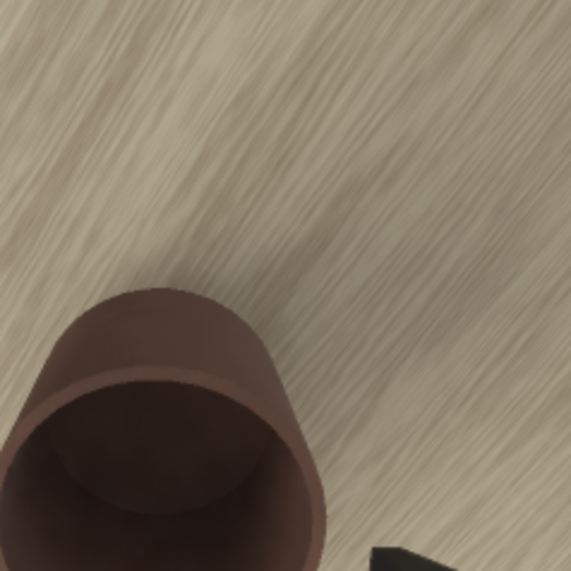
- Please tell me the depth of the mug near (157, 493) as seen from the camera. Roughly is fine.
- 24 cm.
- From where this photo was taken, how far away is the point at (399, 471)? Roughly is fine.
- 26 cm.
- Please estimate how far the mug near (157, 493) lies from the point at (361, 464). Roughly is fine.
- 6 cm.
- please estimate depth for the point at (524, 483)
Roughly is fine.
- 26 cm.
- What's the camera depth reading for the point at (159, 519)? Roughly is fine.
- 24 cm.
